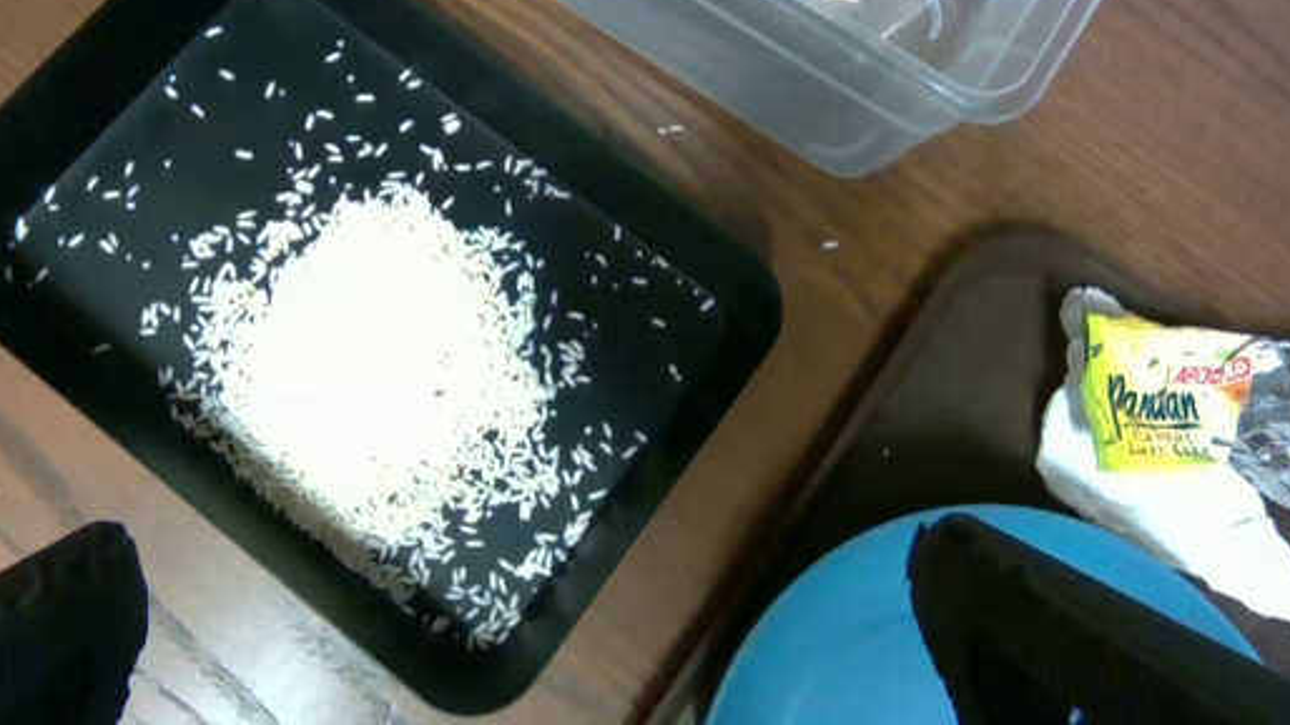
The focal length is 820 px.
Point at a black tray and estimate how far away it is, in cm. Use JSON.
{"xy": [51, 139], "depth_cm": 31.3}
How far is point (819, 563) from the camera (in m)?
0.257
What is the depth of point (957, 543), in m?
0.083
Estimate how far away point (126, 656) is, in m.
0.095
